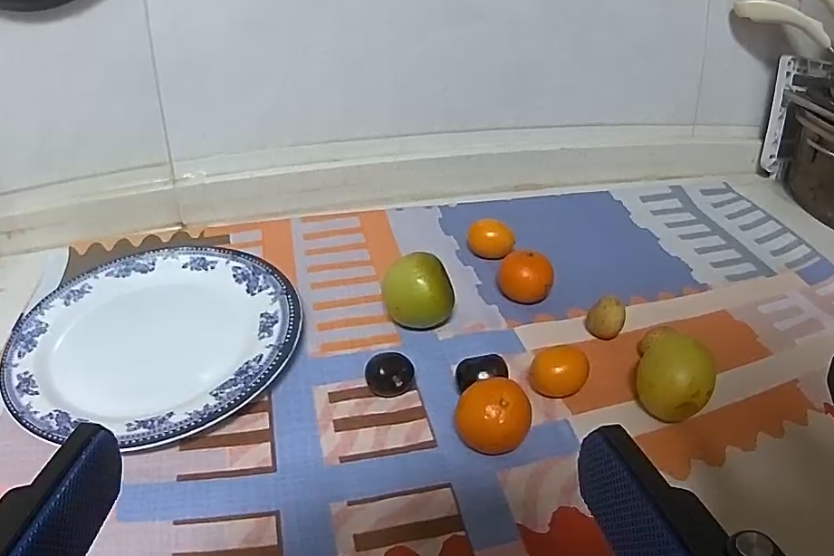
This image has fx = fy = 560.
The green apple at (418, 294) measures 0.045 m across.
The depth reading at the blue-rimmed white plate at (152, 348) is 0.362 m.
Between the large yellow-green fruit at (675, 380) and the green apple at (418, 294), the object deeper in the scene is the green apple.
